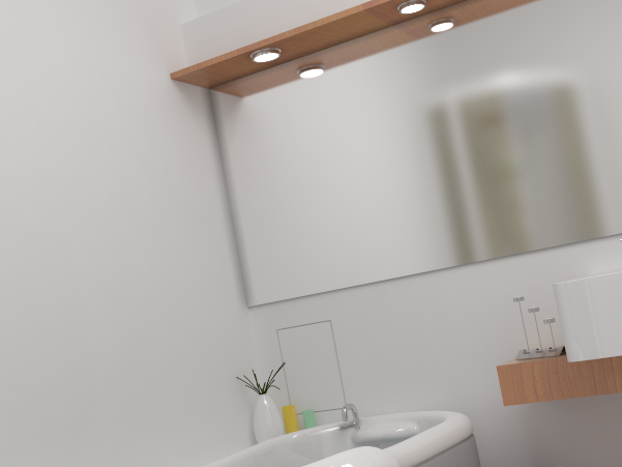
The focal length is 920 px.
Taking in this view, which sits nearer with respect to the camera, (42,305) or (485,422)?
(42,305)

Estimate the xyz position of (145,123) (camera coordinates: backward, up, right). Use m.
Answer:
(-3.24, 0.39, -0.59)

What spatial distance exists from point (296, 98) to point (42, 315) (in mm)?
1377

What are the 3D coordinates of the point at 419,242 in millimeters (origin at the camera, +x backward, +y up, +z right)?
(-3278, -34, 384)

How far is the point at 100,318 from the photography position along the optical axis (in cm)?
280

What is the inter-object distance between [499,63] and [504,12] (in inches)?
6.6

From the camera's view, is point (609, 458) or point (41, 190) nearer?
point (41, 190)

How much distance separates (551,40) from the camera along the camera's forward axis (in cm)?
308

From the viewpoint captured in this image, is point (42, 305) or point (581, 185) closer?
point (42, 305)

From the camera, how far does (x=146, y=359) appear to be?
296 cm

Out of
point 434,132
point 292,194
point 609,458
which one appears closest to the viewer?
point 609,458

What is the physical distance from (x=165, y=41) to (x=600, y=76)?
5.11 feet

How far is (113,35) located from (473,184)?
134 centimetres

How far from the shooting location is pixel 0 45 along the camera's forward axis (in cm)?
267

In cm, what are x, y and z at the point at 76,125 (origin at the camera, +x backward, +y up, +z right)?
(-290, 34, -75)

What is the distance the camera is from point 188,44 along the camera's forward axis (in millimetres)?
3569

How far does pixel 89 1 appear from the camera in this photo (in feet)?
10.2

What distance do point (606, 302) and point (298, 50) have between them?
59.4 inches

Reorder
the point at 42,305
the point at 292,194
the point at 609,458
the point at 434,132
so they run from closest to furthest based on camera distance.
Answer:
the point at 42,305, the point at 609,458, the point at 434,132, the point at 292,194

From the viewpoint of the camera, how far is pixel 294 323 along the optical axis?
3.51 m

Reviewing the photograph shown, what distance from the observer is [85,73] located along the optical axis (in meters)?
2.99

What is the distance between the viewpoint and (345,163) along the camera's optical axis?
3410 millimetres

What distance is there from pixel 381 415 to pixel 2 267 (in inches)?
57.2
